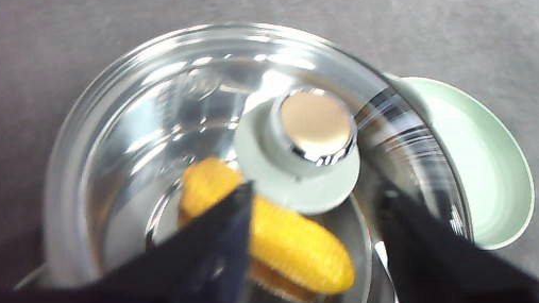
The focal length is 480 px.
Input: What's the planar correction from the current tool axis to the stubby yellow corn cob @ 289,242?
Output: 0.012 m left / 0.072 m down
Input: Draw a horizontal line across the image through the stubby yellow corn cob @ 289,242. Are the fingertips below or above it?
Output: above
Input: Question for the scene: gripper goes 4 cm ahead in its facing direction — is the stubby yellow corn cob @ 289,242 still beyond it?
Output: yes
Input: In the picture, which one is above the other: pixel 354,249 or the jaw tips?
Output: the jaw tips
